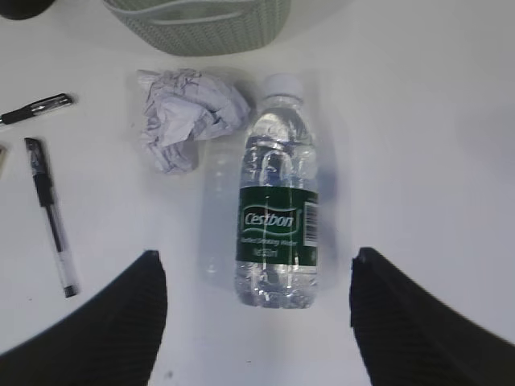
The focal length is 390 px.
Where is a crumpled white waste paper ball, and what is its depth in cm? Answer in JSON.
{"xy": [186, 114], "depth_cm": 30.6}
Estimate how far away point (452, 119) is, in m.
0.327
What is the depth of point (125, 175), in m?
0.355
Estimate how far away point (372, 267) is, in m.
0.102
